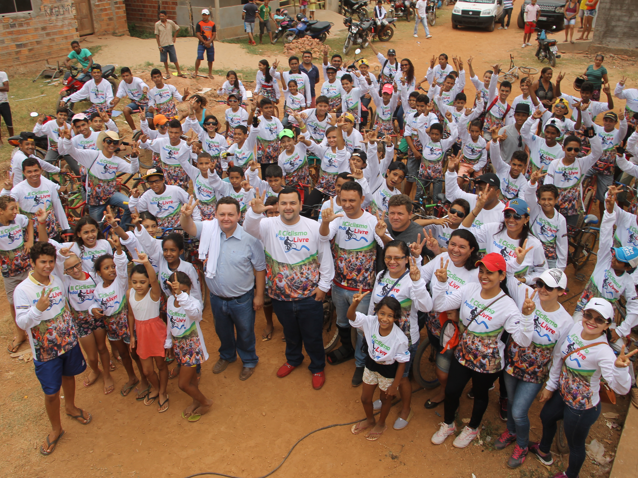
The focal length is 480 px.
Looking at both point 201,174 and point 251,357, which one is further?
point 201,174

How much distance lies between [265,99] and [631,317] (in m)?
6.18

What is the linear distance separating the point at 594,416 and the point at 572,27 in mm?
19666

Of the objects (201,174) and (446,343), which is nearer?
(446,343)

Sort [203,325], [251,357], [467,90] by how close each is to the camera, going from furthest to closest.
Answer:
[467,90] > [203,325] > [251,357]

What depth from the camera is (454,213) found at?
17.8 feet

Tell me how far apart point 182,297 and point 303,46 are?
18451 millimetres

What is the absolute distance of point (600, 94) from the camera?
14907 mm

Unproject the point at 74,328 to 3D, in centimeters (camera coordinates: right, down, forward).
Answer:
(-243, 89, 481)

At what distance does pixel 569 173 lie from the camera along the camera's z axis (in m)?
6.60

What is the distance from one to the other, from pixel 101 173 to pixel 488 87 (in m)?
7.40

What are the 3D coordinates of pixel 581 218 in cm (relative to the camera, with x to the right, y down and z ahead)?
(392, -31, 722)

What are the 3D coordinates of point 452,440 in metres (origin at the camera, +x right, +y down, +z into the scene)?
(1.31, 1.98, 4.76)

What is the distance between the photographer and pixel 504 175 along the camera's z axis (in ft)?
23.0

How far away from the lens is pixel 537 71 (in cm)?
1743

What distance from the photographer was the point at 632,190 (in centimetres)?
713

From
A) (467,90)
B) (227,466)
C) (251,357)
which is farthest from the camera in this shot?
(467,90)

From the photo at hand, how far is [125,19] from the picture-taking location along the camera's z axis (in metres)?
19.3

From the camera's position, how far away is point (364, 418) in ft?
16.6

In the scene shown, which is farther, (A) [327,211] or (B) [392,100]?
(B) [392,100]

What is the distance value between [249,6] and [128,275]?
643 inches

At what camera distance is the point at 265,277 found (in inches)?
214

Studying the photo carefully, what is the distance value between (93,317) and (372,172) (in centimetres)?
391
